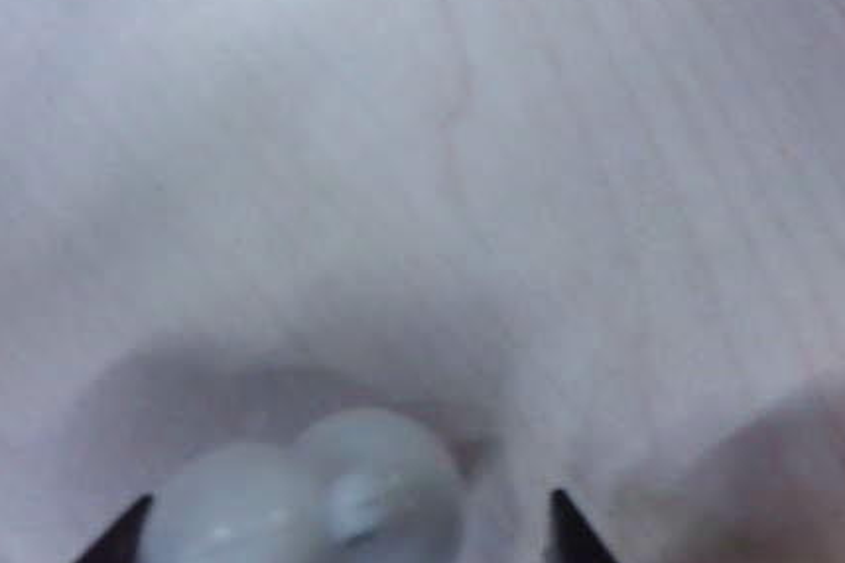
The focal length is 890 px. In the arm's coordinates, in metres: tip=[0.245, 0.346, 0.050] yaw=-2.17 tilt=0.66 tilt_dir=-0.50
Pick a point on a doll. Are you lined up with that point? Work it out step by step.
Doll: at (308, 536)
Going straight down, the gripper lands at: (362, 505)
Error right in the image ≈ -0.004 m
Error up in the image ≈ 0.000 m
Image right, in the arm's axes = (cos(yaw), sin(yaw)) = (cos(-2.17), sin(-2.17)) = (-0.564, -0.826)
Image up, in the arm's axes = (-sin(yaw), cos(yaw)) = (0.826, -0.564)
Move = error right × image right + error up × image up = -0.004 × (-0.564, -0.826) + 0.000 × (0.826, -0.564) = (0.002, 0.003) m
Goal = tip + move = (0.245, 0.346) + (0.002, 0.003) = (0.247, 0.349) m
Length of the move = √(0.002² + 0.003²) = 0.004 m
Lined up (within 0.02 m)? 0.004 < 0.02, so yes
